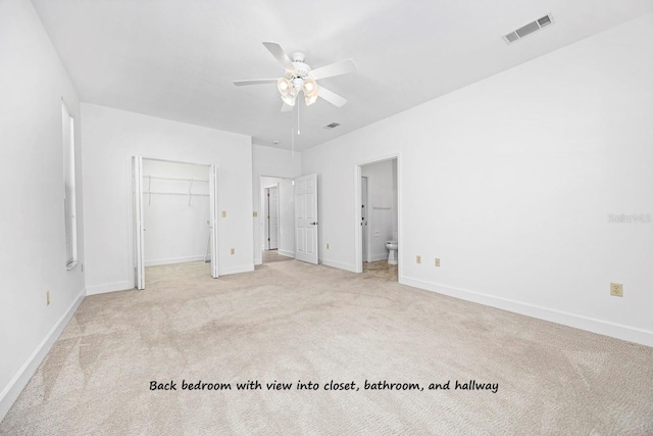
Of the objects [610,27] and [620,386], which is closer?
[620,386]

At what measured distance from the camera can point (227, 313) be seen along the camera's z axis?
2.99 m

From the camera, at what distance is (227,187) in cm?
507

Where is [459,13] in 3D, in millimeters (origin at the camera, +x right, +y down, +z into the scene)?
(1057, -1621, 2139)

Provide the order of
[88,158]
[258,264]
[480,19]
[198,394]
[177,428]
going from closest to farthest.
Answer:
1. [177,428]
2. [198,394]
3. [480,19]
4. [88,158]
5. [258,264]

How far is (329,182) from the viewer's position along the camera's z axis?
5703mm

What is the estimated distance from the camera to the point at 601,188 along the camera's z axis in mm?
2441

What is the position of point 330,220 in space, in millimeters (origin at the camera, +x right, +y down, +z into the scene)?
(76, 43, 5699)

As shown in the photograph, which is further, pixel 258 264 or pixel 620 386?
pixel 258 264

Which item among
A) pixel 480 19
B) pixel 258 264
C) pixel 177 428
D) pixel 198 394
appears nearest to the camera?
pixel 177 428

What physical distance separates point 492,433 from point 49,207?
3609mm

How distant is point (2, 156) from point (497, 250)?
4.28 m

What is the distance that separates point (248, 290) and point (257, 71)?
2848 mm

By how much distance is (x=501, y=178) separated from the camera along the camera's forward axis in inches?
122

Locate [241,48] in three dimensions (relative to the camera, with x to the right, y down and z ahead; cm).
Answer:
(-81, -161, 255)

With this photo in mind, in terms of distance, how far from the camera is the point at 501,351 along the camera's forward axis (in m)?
2.14

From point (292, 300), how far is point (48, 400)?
221 cm

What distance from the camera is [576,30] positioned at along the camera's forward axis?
7.75 feet

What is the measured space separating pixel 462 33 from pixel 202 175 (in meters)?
5.94

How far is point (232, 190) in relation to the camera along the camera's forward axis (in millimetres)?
5121

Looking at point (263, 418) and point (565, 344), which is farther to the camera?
point (565, 344)

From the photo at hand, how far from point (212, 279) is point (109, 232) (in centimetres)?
164

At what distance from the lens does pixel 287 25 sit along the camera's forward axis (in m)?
2.23
